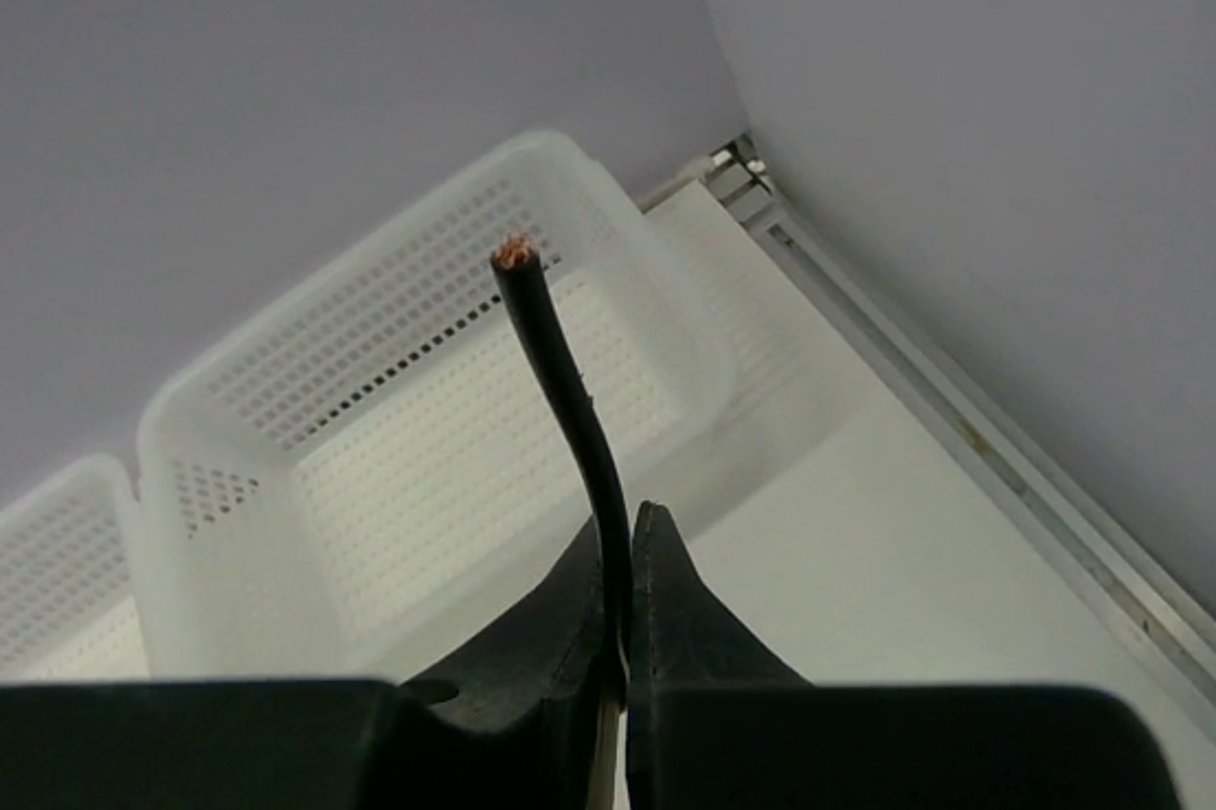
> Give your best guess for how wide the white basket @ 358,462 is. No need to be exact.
roughly 36 cm
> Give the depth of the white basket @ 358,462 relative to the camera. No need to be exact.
roughly 62 cm
